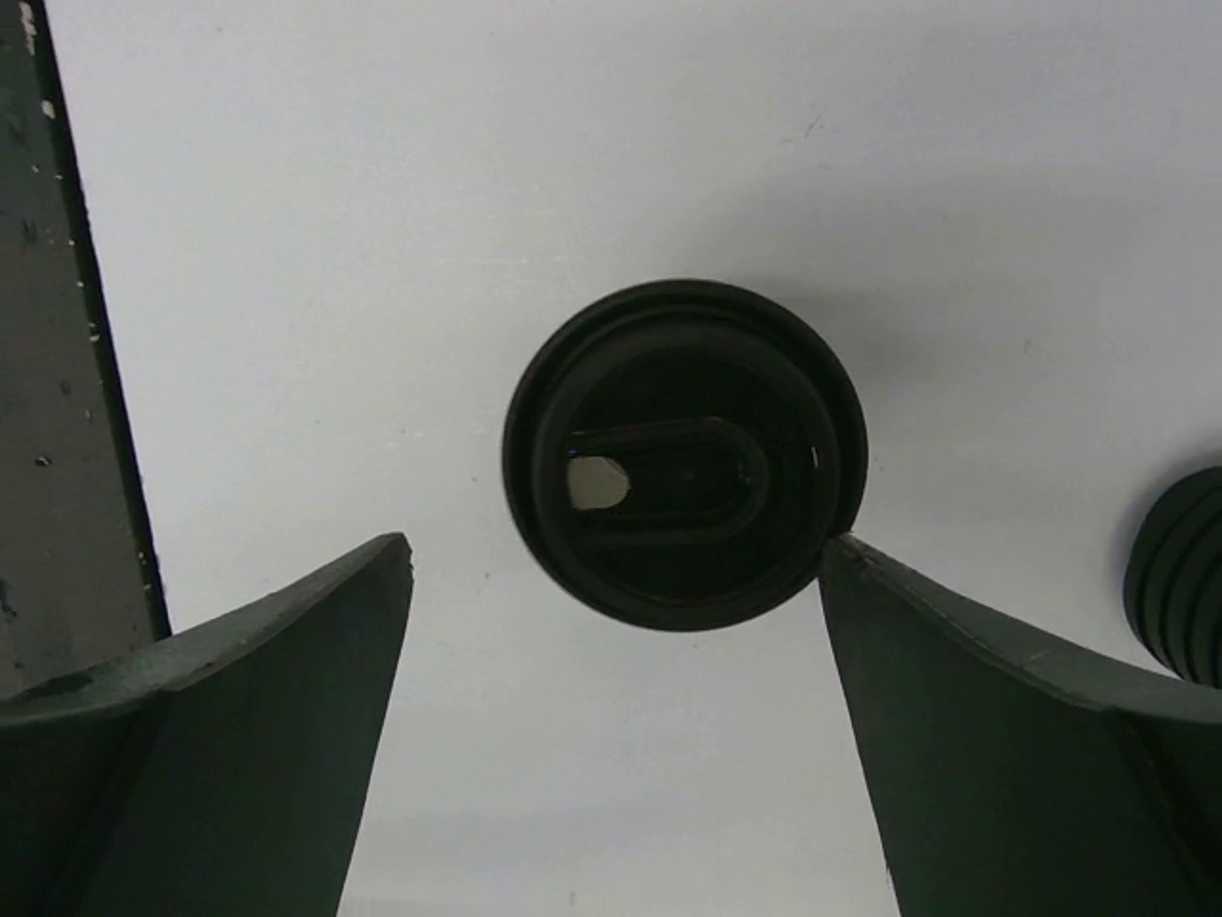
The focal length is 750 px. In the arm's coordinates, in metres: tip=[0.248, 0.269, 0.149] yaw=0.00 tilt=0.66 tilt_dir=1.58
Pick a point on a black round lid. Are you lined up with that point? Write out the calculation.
Black round lid: pixel (684, 457)
Going straight down, the gripper lands at: (617, 503)
Gap right in the image ≈ 0.016 m
Gap up in the image ≈ 0.012 m
Image right, in the arm's axes = (cos(yaw), sin(yaw)) = (cos(0.00), sin(0.00)) = (1.000, 0.000)
Image up, in the arm's axes = (-sin(yaw), cos(yaw)) = (0.000, 1.000)
Move = gap right × image right + gap up × image up = 0.016 × (1.000, 0.000) + 0.012 × (0.000, 1.000) = (0.016, 0.012) m
Goal = tip + move = (0.248, 0.269) + (0.016, 0.012) = (0.264, 0.281) m
Length of the move = √(0.016² + 0.012²) = 0.02000 m
Lined up (within 0.02 m)? 0.02000 ≥ 0.02, so no
